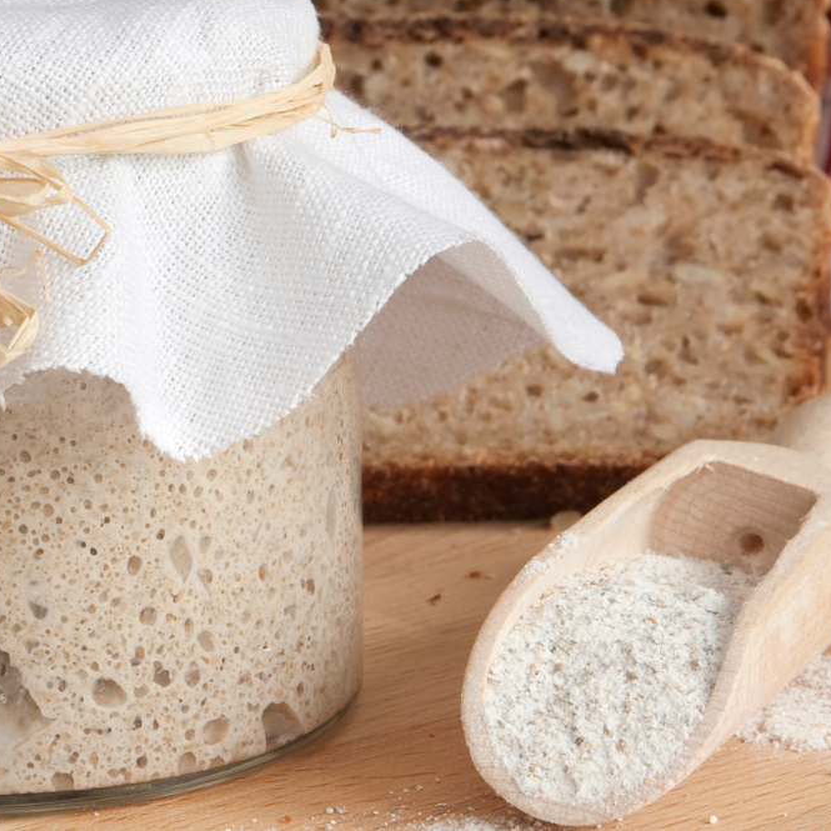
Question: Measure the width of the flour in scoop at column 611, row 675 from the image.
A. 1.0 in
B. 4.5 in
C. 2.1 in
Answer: A

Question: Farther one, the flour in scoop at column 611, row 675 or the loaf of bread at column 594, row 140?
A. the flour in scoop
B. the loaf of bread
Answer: B

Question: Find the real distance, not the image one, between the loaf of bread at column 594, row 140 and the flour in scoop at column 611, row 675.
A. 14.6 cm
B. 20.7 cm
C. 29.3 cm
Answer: A

